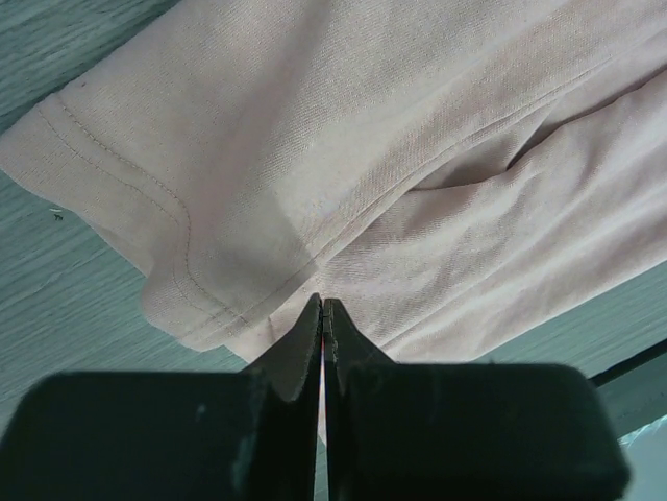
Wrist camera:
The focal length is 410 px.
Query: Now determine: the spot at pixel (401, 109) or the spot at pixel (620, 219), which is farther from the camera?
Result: It would be the spot at pixel (620, 219).
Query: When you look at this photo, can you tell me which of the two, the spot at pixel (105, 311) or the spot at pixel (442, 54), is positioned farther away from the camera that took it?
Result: I'd go with the spot at pixel (105, 311).
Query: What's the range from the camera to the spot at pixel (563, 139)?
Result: Somewhere near 16.1 centimeters.
